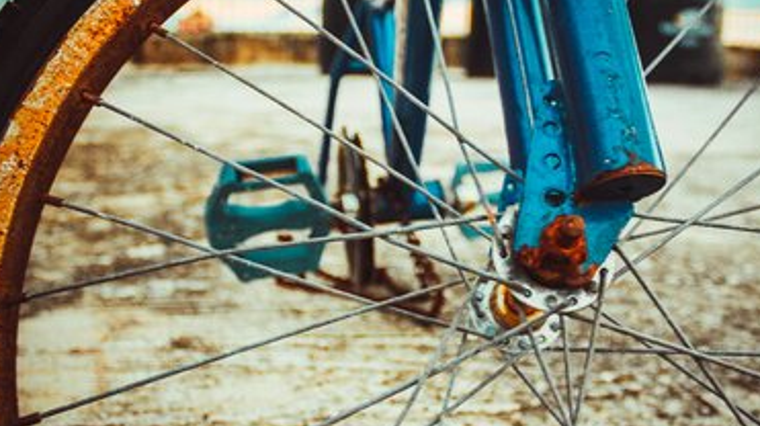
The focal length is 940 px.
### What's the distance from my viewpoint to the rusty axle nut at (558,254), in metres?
0.373 metres

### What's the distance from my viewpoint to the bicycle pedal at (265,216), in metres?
0.696 metres

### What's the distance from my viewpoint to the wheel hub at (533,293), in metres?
0.386 metres

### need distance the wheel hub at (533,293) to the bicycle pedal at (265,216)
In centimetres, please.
35.2 centimetres

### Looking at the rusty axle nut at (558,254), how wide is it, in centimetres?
2.7 centimetres

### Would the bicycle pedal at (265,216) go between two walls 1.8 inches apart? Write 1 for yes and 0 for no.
0

